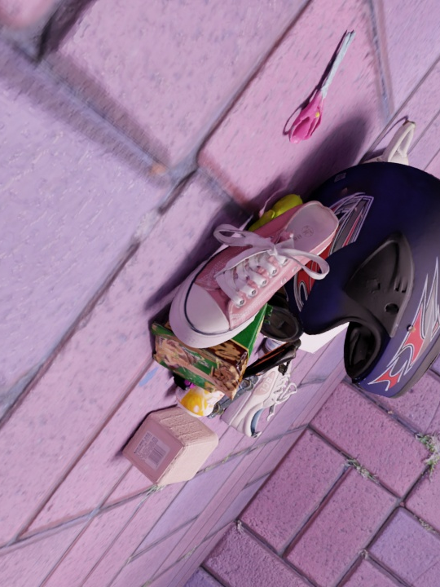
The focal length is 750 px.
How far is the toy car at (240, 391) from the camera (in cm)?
135.7
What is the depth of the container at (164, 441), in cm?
110.7
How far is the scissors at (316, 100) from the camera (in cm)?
81.3
